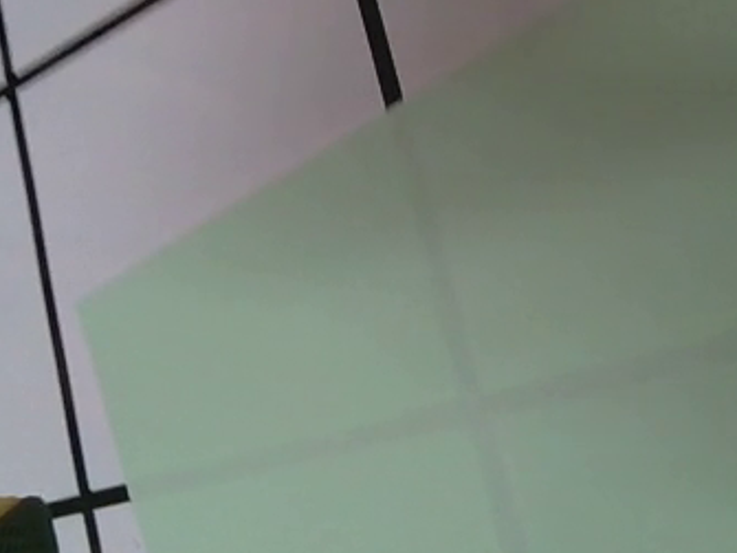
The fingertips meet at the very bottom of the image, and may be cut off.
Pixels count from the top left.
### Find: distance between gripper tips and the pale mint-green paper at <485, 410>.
0.054 metres

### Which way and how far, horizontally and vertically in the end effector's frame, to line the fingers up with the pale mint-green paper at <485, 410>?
0.011 metres right, 0.022 metres down

